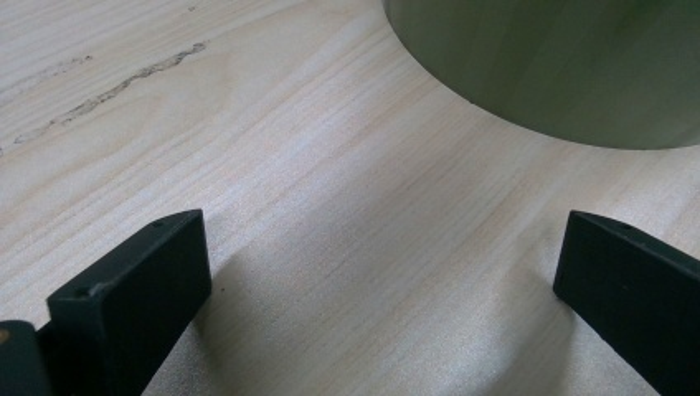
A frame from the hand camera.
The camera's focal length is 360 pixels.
In this photo, does pixel (235, 48) lie less than 20 centimeters from the point the shot was taken from?
=> Yes.
In this photo, does pixel (322, 220) lie less than 20 centimeters from the point the shot was taken from?
=> Yes.
In this photo, does pixel (596, 47) lie less than 3.3 centimeters from the point the shot was taken from?
=> No.
In this photo, does pixel (681, 37) lie less than 16 centimeters from the point the shot was taken from?
=> Yes.
In this photo, does pixel (144, 231) lie less than 10 centimeters from the point the shot was taken from?
=> Yes.
In this photo, does pixel (362, 71) lie less than 6.7 centimeters from the point the shot was taken from?
=> No.
Pixel (580, 93): more than 14 centimeters from the lens or not?
=> No.
